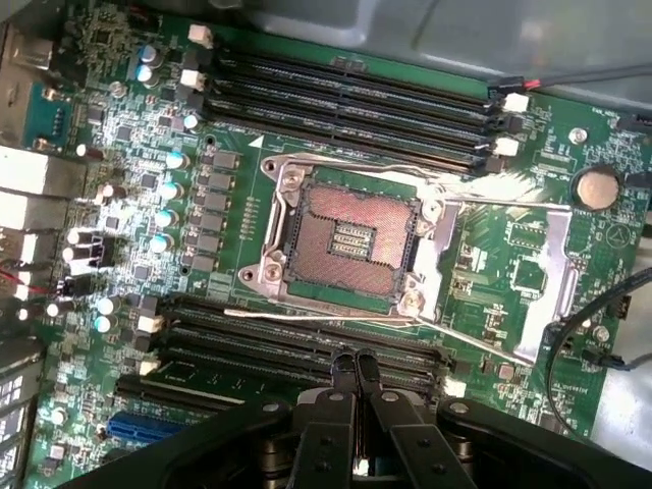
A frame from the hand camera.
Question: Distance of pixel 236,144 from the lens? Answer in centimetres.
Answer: I'd say 19.9 cm.

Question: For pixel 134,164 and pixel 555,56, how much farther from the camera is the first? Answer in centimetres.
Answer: Pixel 134,164 is 3.7 cm farther back.

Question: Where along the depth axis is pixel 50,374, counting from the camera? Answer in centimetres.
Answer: Looks like 20.6 cm.

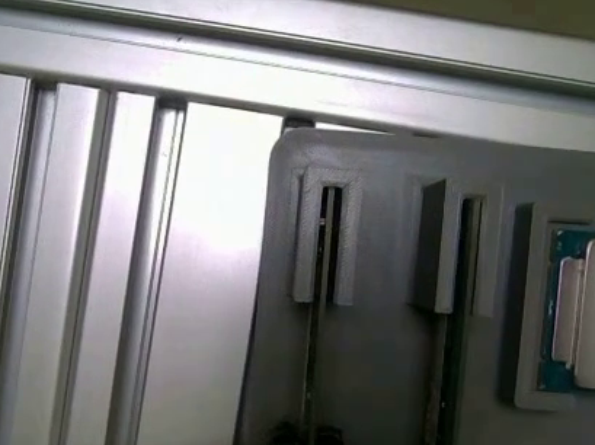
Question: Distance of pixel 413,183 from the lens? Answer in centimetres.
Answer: I'd say 17.2 cm.

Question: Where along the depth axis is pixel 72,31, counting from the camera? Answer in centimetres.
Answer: Looks like 17.7 cm.

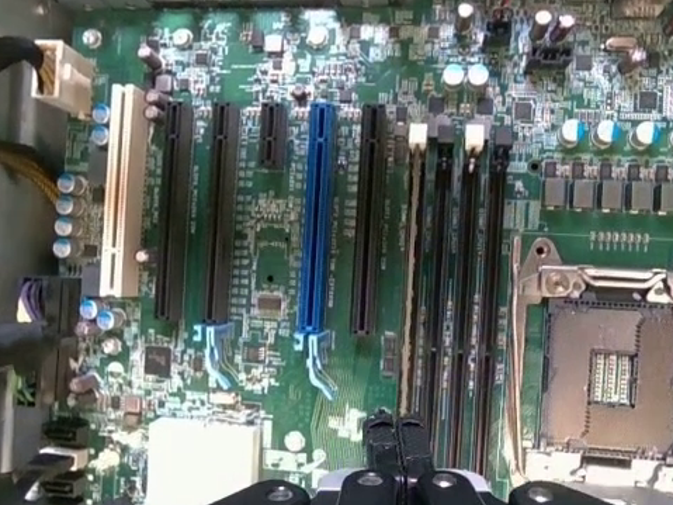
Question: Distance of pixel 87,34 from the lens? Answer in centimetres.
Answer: I'd say 24.5 cm.

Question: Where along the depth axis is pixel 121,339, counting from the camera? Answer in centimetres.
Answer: Looks like 23.8 cm.

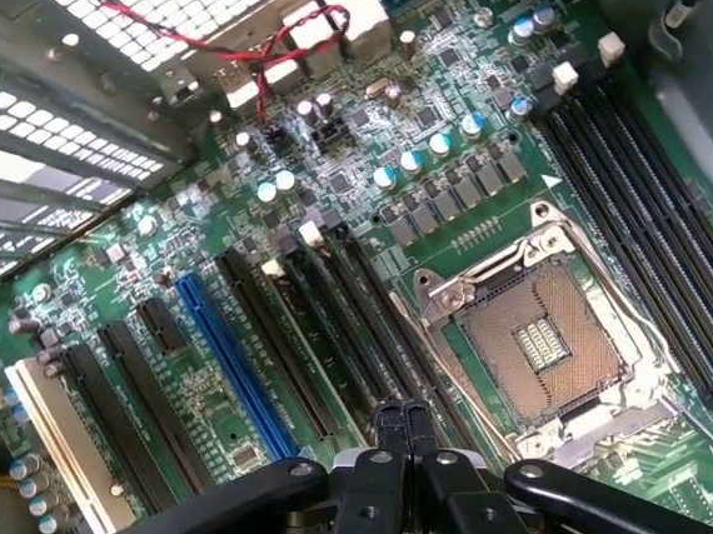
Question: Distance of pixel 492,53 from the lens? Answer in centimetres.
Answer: I'd say 20.7 cm.

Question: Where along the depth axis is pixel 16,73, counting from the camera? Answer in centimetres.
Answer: Looks like 12.3 cm.

